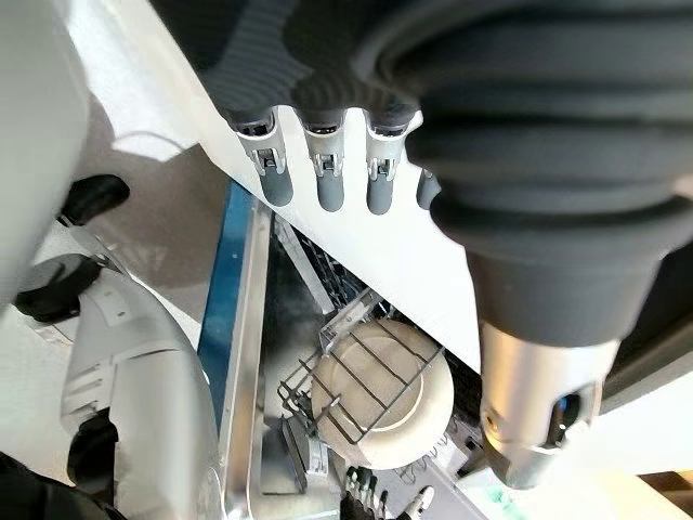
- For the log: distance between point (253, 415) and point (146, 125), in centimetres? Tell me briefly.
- Going straight from point (253, 415) to point (146, 125) covers 57.8 cm.
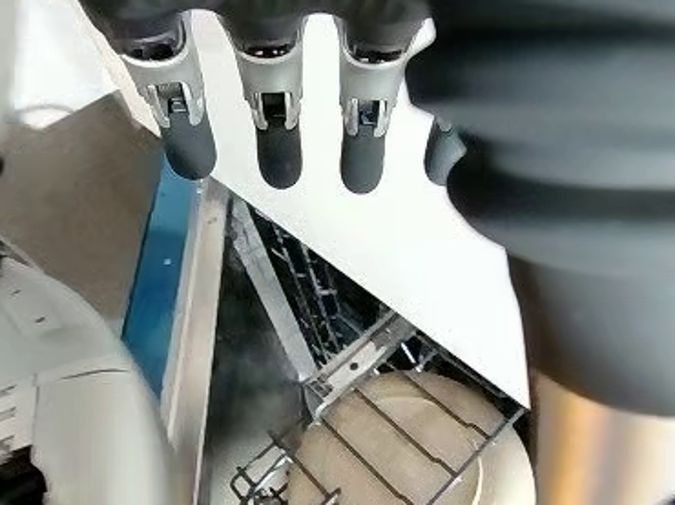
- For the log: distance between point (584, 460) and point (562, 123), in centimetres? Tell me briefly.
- Going straight from point (584, 460) to point (562, 123) covers 4.9 cm.
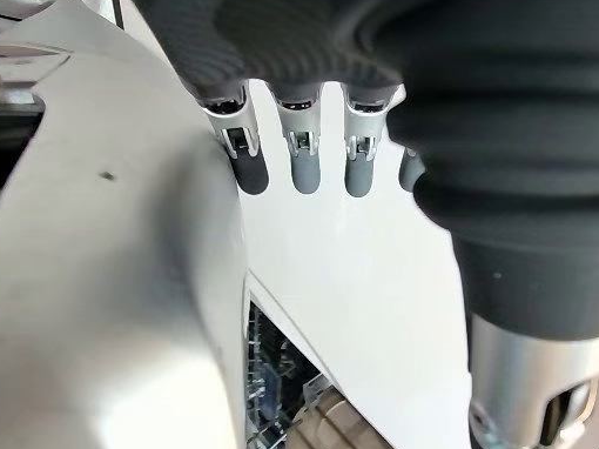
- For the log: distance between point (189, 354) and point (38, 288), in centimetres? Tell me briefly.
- Going straight from point (189, 354) to point (38, 288) covers 3.5 cm.
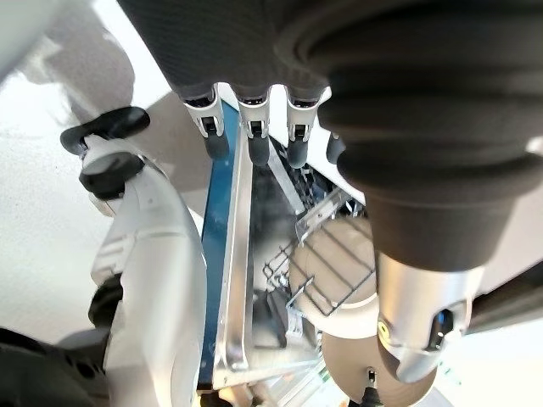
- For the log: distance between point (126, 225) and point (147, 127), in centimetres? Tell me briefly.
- Going straight from point (126, 225) to point (147, 127) covers 53.6 cm.
